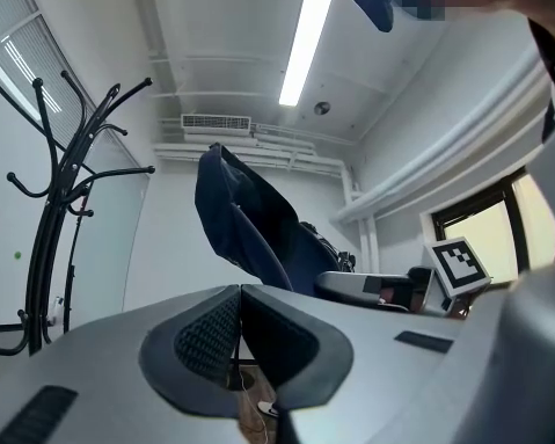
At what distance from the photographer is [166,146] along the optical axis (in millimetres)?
2000

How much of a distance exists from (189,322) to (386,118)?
123.64 inches

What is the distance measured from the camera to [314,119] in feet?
8.328

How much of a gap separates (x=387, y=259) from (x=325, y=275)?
284.0 centimetres

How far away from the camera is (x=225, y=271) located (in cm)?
220.2

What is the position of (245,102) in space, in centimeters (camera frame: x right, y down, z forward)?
(-42.4, -175.3, 217.6)

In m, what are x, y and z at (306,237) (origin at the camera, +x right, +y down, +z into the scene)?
(0.042, 0.022, 0.261)

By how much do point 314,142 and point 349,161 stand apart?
751 mm

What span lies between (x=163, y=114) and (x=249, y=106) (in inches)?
55.77

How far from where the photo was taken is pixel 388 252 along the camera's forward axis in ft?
8.274

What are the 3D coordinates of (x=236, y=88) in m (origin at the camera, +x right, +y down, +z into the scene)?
(-0.506, -1.865, 1.975)

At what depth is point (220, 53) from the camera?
4.807ft

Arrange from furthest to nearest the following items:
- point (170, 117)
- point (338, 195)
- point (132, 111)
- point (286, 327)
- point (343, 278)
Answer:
point (338, 195) > point (170, 117) > point (132, 111) > point (343, 278) > point (286, 327)

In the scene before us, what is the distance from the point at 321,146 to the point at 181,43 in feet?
8.613

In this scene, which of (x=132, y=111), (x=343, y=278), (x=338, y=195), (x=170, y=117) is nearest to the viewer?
(x=343, y=278)

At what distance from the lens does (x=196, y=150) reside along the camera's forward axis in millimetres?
2121

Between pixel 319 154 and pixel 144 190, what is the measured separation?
2.812m

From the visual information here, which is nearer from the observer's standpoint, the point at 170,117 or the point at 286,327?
the point at 286,327

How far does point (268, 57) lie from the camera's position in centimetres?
159.4

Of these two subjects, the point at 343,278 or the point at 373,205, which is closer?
the point at 343,278

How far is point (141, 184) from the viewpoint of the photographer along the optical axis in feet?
6.153

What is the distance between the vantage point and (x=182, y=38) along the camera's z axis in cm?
113.1

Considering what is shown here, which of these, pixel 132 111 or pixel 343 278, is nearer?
pixel 343 278
